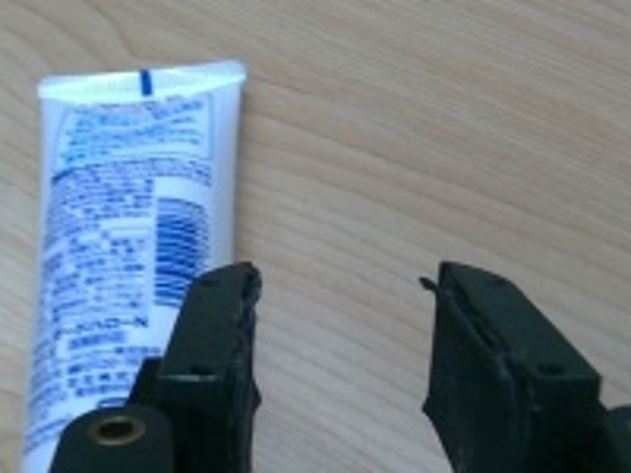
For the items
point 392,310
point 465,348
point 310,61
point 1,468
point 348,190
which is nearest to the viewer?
point 465,348

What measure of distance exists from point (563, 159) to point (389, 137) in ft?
0.162

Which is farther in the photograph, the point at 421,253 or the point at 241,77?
the point at 241,77

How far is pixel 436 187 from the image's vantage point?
19.4 cm

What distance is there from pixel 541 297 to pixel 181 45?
13.7 centimetres

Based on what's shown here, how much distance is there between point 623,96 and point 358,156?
0.275 ft

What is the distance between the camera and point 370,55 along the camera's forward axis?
222 millimetres

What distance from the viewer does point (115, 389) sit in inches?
4.78

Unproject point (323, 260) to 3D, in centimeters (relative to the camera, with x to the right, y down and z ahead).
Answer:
(0.2, 0.6, 18.1)

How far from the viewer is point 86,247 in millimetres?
146

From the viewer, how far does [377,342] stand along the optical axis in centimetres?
16.8

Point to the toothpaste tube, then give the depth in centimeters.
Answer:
(121, 234), 14.9 centimeters

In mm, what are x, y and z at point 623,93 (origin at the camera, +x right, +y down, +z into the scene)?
(93, -43, 213)

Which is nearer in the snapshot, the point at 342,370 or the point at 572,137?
the point at 342,370

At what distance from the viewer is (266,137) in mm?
204

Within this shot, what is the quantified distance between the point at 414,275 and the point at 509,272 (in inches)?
0.96

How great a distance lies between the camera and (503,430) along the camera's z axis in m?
0.077

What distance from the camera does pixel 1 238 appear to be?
0.184 metres
